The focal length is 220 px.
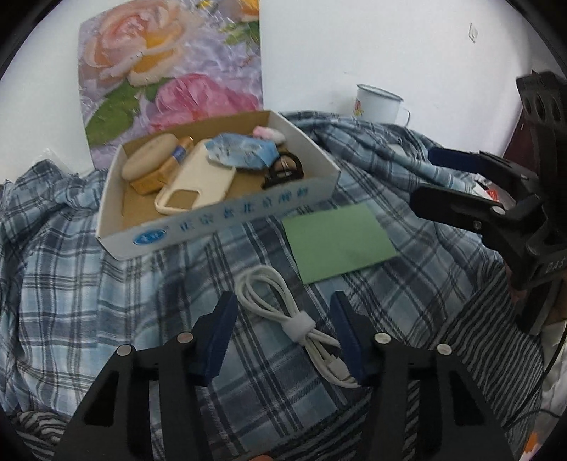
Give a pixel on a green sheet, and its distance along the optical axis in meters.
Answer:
(337, 241), 0.196 meters

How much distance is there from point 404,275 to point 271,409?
6.22 inches

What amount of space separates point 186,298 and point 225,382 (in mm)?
71

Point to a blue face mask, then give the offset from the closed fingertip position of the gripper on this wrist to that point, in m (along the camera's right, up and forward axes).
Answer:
(245, 154), offset (-0.041, 0.129, 0.098)

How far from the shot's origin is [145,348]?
0.369ft

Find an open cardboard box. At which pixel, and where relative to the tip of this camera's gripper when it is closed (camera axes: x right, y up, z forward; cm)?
(220, 227), offset (-5.6, 4.6, 6.3)

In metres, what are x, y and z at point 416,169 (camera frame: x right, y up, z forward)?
(0.198, 0.102, 0.267)

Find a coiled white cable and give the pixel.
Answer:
(269, 294)

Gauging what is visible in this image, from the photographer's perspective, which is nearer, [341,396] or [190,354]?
[190,354]

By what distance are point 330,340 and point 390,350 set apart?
0.073m

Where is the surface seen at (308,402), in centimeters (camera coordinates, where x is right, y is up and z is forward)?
(1.7, -10.7, 11.3)

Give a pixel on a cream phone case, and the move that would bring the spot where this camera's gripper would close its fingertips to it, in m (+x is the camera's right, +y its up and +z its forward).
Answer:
(198, 184), offset (-0.095, 0.096, 0.102)

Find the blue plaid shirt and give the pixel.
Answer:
[71,283]

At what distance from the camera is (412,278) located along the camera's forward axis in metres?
0.176

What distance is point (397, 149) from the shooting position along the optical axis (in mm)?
357

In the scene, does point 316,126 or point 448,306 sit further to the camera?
point 316,126

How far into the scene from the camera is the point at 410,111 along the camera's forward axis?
0.542 metres

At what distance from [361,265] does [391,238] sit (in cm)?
5.6

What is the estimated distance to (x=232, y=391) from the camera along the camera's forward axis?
115mm

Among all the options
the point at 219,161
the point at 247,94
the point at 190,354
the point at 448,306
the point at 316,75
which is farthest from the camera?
the point at 316,75

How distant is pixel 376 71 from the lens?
1.311ft

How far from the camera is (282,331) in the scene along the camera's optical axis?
0.476 feet

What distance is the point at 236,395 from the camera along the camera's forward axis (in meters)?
0.113
